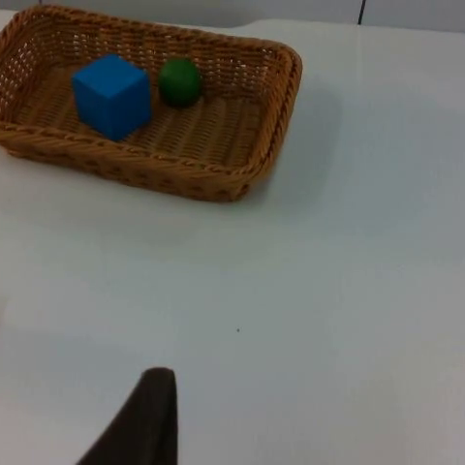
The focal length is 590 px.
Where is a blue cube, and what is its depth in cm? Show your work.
Location: (111, 95)
Endpoints: (74, 99), (149, 94)
Apparent size = sqrt((149 - 74)^2 + (99 - 94)^2) = 75 px
Real size: about 7.1 cm
Distance = focal length * real size / apparent size = 590 * 7.1 / 75 = 55.9 cm
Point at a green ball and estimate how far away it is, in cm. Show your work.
Location: (180, 81)
Endpoints: (158, 82), (201, 82)
Apparent size = 201 - 158 = 43 px
Real size: about 4.3 cm
Distance = focal length * real size / apparent size = 590 * 4.3 / 43 = 59.0 cm
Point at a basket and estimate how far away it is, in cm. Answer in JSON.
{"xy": [214, 180], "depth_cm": 47.1}
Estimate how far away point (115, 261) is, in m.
0.487
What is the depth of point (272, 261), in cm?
48.8
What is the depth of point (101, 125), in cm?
55.9
